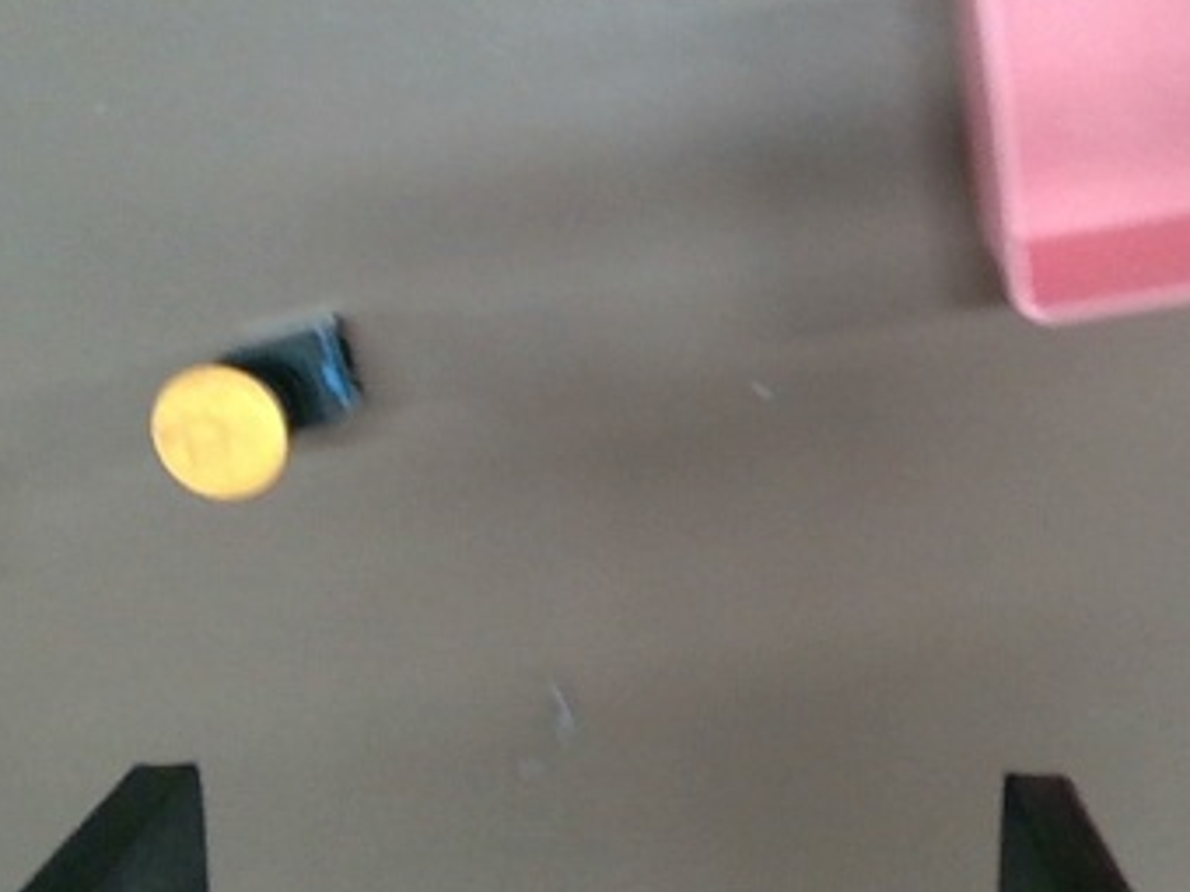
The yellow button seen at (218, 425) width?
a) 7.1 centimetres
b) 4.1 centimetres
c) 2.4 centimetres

b) 4.1 centimetres

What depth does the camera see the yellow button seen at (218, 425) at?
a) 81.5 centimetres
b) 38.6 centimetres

b) 38.6 centimetres

